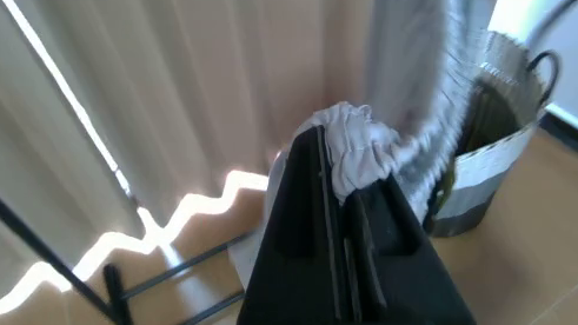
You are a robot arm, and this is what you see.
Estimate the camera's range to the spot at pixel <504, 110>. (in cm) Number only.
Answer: 105.4
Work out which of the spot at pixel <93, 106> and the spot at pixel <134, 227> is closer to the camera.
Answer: spot at pixel <93, 106>
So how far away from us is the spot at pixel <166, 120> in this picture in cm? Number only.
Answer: 95.6
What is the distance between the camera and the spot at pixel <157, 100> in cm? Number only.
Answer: 90.8
